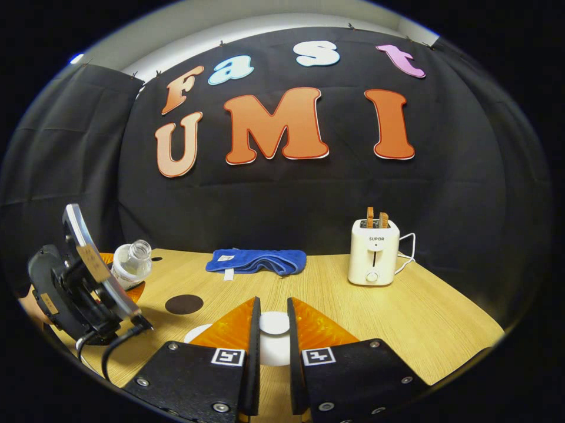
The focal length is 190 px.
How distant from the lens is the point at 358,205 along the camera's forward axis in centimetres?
57.6

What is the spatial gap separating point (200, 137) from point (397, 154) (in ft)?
2.407

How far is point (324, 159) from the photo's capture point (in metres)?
0.571

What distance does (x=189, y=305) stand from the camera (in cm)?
33.5

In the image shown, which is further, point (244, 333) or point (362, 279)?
point (362, 279)

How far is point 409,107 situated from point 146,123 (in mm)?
1267

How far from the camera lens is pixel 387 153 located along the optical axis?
0.501 metres

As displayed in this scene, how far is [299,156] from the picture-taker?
587 millimetres

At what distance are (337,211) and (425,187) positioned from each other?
32.6 centimetres

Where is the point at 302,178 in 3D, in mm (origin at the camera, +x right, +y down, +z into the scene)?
(67, -121, 602)

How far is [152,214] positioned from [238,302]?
0.696 metres

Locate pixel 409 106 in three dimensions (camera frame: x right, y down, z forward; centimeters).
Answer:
(44.3, -41.3, 43.3)

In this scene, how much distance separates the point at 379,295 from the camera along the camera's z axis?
0.346 metres

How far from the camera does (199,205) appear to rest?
69.8 centimetres

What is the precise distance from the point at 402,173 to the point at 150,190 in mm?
1049

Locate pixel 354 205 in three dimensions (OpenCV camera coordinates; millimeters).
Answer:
(233, -22, 581)

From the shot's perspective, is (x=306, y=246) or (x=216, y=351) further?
(x=306, y=246)

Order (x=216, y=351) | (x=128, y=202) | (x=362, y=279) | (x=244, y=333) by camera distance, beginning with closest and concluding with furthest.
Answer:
(x=216, y=351) < (x=244, y=333) < (x=362, y=279) < (x=128, y=202)

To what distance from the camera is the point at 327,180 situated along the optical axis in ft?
1.914

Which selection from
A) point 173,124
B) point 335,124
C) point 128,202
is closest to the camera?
point 335,124

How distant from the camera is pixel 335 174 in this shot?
0.573 m

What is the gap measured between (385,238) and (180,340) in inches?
18.21

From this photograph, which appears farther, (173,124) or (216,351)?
(173,124)
